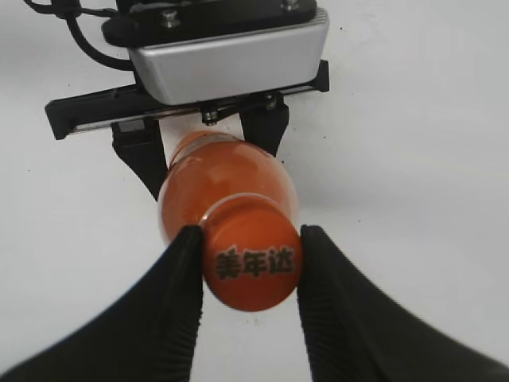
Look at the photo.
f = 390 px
- How far is the cap at [252, 258] from my fingertips? Reply in plain English.
- 14 millimetres from the fingertips.
